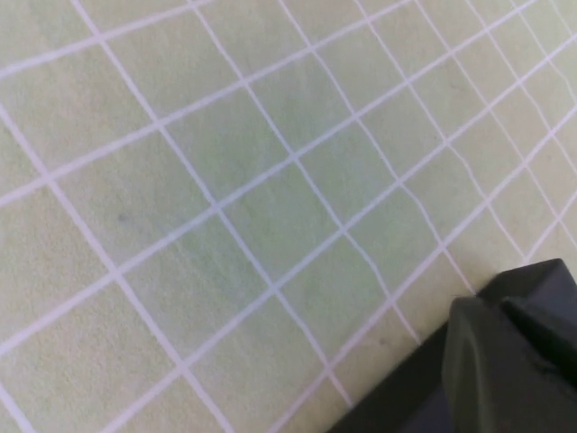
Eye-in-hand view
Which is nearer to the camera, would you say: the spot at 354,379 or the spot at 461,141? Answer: the spot at 354,379
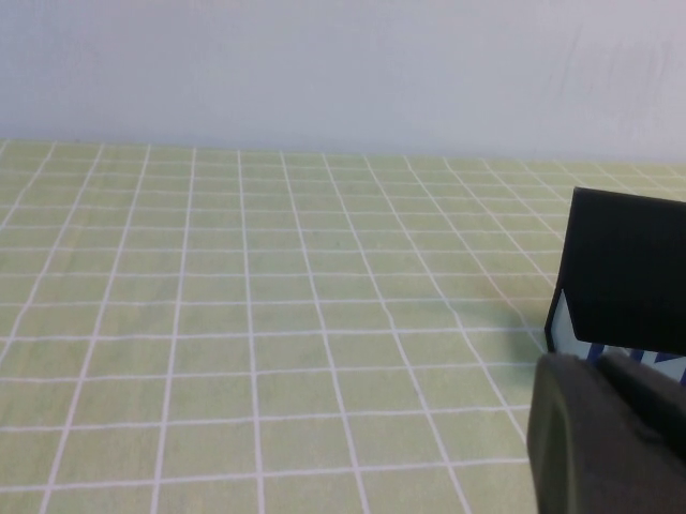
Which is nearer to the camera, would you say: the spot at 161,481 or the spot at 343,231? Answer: the spot at 161,481
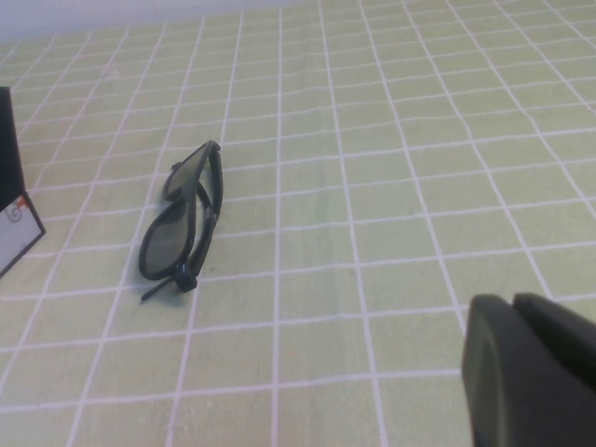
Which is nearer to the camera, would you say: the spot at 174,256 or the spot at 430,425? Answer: the spot at 430,425
